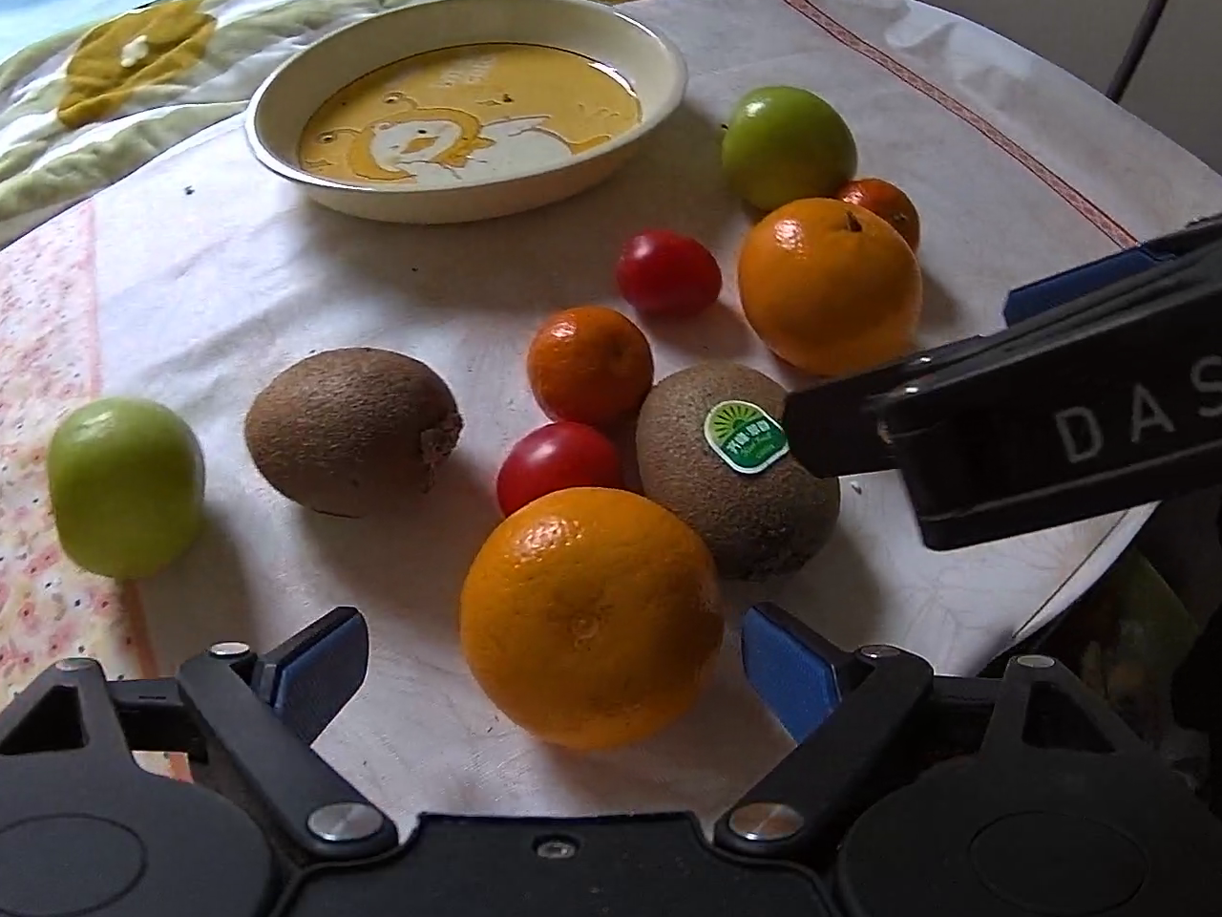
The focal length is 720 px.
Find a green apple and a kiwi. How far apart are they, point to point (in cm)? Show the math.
Green apple: pixel (124, 458), depth ≈ 17.0 cm
Kiwi: pixel (352, 433), depth ≈ 17.7 cm
Offset across the image ≈ 6.7 cm
Depth offset = 17.7 - 17.0 = 0.7 cm
Total distance = √(offset across the image² + depth offset²) = √(6.7² + 0.7²) = 6.7 cm
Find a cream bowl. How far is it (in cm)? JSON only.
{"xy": [585, 28], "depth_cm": 32.9}
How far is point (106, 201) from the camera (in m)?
0.308
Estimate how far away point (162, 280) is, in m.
0.268
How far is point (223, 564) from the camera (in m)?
0.196
